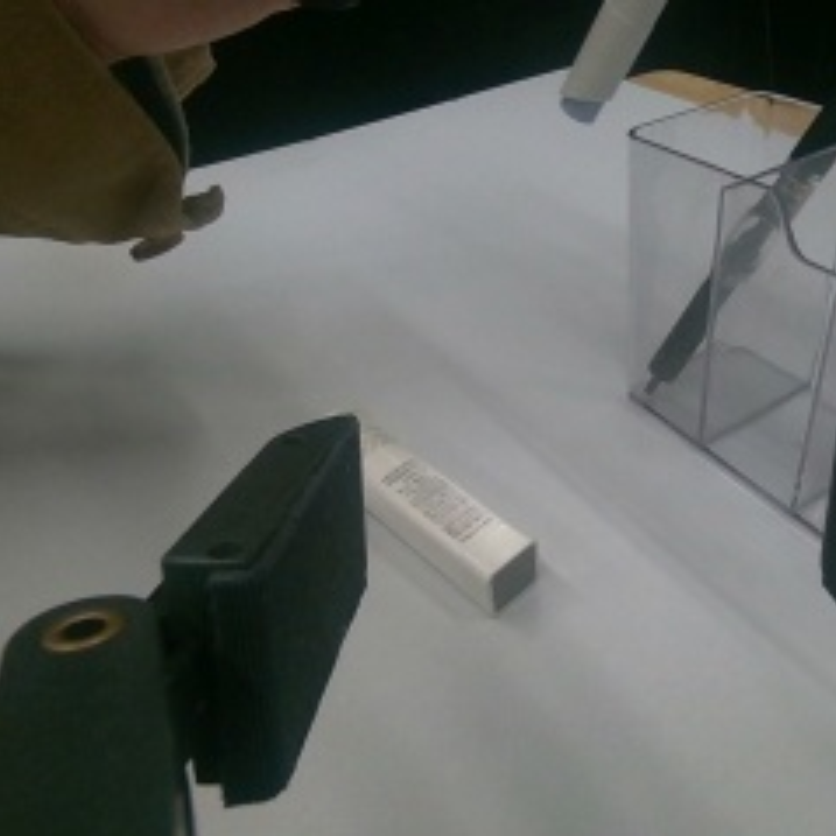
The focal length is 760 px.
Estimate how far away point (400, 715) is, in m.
0.197
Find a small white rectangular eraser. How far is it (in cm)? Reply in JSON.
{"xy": [449, 522], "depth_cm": 22.1}
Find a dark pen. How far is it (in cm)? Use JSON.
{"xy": [750, 225], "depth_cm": 20.4}
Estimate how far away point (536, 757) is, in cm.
18.6
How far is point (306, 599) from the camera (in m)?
0.076
